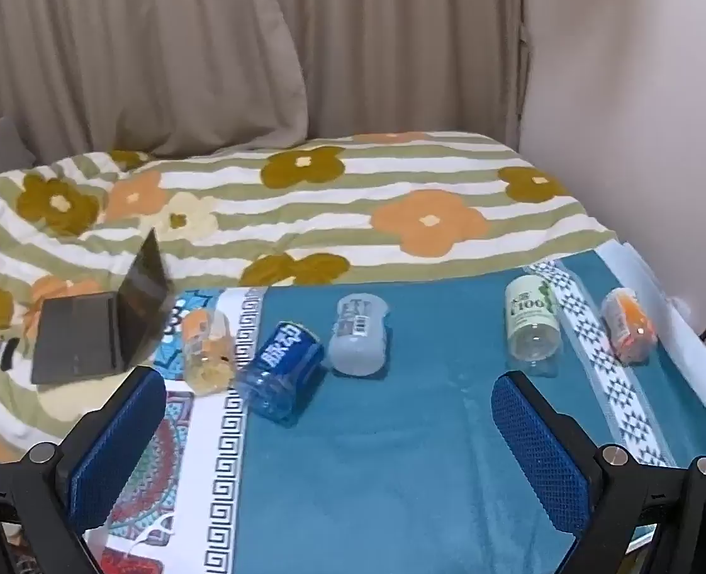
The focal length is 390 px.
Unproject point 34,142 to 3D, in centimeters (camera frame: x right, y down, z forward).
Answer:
(-133.1, -58.6, 113.7)

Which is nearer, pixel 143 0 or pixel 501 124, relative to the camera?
pixel 143 0

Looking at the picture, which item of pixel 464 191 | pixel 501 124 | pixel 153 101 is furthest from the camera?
pixel 501 124

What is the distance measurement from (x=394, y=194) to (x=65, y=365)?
2.998ft

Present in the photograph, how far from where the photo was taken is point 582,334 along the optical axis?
442 millimetres

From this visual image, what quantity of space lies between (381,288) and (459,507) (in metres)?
0.305

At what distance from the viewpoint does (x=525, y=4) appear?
110.8 cm

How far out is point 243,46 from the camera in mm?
1126

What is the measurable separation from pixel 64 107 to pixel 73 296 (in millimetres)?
902

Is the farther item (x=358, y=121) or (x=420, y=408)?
(x=358, y=121)

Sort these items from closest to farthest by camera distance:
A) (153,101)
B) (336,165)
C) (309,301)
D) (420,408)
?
(420,408) < (309,301) < (336,165) < (153,101)

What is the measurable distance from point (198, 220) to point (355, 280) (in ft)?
1.669

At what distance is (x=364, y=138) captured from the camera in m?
1.346

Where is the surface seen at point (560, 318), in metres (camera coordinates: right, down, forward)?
(0.278, 0.045, 0.468)

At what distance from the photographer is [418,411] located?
0.386m

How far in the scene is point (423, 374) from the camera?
42.0cm

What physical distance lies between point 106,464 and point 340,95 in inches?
60.01

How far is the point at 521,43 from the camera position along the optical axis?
1194 mm

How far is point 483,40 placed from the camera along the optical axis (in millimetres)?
1275

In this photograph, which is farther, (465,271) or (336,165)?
(336,165)

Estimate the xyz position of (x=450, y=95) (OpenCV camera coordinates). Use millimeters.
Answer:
(413, -781, 1428)

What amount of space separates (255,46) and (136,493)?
4.366ft

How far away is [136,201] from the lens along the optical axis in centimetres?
109.3
